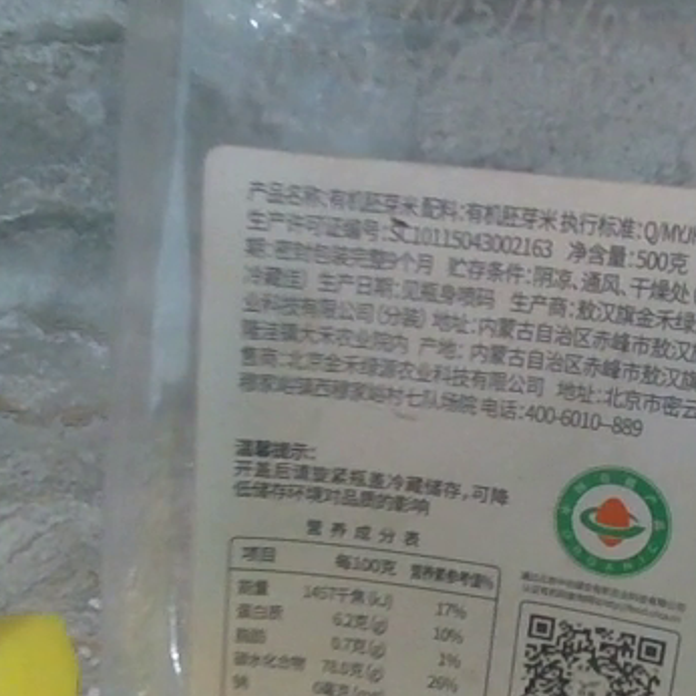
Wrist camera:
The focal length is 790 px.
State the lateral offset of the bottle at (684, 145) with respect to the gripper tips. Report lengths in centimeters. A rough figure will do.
4cm right.

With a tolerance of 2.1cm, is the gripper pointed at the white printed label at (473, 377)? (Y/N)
Y.

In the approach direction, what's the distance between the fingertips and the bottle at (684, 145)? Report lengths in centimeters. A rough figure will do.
6cm.

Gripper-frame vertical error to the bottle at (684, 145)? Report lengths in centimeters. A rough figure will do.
5cm up.

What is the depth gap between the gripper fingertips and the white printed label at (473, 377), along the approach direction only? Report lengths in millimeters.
55mm.

